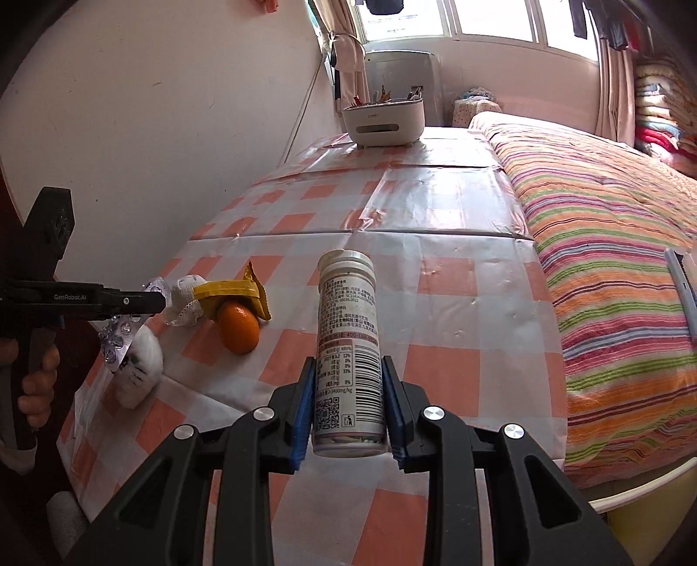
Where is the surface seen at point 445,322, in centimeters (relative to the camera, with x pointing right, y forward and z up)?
(8.0, 21.0, -2.2)

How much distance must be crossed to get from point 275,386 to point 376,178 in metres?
0.402

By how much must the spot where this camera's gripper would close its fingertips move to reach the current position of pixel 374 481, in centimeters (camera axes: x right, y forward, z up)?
(1.5, 0.6, -7.7)

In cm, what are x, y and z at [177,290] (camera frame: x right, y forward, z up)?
(-19.0, 25.6, 0.7)

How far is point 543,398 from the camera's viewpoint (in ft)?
0.466

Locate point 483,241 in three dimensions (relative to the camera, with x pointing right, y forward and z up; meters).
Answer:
(0.153, 0.273, 0.063)

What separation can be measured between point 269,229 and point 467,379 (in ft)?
1.142

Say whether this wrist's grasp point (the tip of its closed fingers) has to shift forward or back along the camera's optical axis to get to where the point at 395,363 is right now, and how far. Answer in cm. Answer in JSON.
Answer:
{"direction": "forward", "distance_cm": 6.5}

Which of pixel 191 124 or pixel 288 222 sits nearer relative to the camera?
pixel 288 222

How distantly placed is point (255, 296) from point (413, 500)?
0.213m

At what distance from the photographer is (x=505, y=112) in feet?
5.389

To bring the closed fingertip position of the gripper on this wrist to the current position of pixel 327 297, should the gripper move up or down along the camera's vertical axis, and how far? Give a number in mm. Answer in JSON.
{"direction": "up", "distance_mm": 36}

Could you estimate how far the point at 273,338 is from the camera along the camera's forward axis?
0.236 m

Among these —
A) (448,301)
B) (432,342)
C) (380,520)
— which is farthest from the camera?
(448,301)

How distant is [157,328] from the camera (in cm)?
28.3

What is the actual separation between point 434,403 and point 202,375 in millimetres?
204

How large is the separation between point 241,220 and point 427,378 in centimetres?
42.0

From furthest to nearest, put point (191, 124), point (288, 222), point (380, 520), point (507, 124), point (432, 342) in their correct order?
point (507, 124), point (191, 124), point (288, 222), point (432, 342), point (380, 520)

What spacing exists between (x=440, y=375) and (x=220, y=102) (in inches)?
36.46

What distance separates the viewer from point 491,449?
63mm

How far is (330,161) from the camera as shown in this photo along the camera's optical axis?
59.2cm

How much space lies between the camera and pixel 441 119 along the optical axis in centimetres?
170.9

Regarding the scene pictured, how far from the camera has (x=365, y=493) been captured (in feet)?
0.429

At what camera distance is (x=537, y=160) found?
0.441m

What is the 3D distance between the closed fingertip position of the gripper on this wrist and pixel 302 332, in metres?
0.113

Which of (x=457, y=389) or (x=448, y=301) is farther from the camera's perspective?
(x=448, y=301)

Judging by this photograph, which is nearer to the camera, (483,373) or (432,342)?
(483,373)
